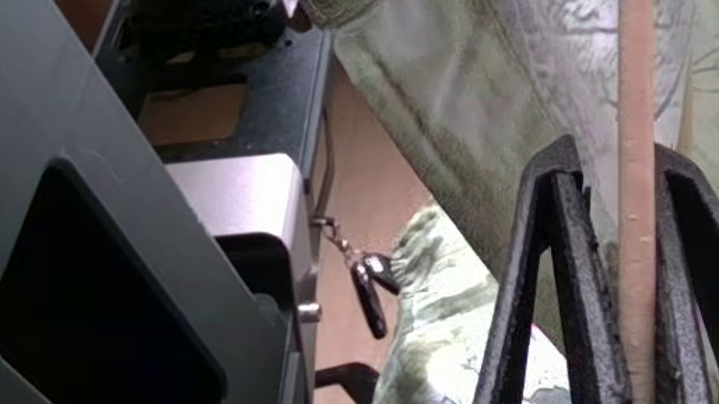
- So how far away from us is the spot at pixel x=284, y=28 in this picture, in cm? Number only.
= 59.3
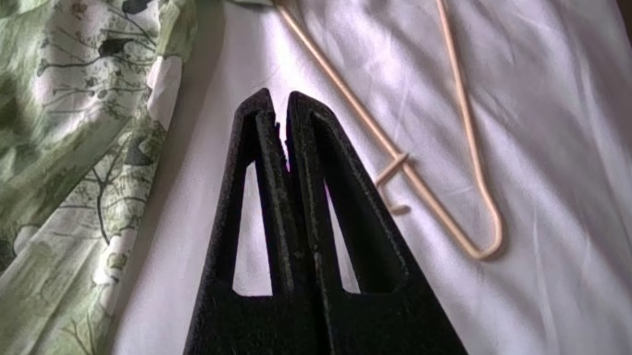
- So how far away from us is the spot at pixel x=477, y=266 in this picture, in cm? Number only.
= 32.0
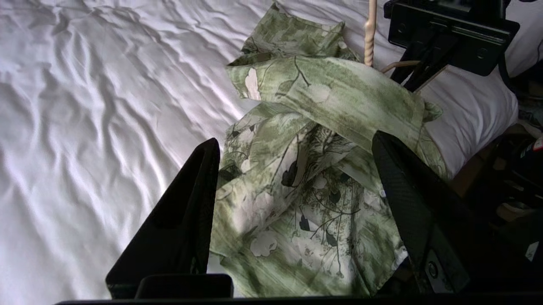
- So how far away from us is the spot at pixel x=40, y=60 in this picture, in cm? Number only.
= 46.0
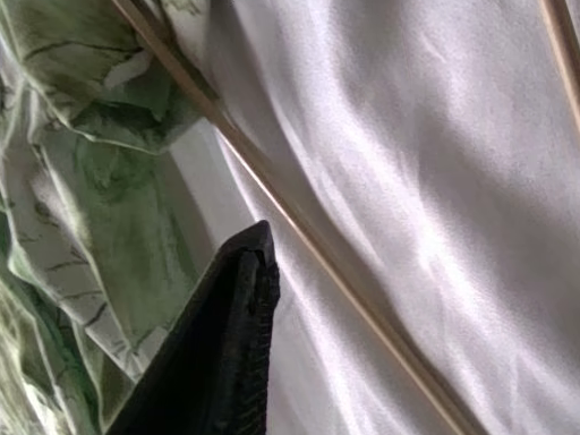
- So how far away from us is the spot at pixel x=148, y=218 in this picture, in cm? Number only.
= 25.3
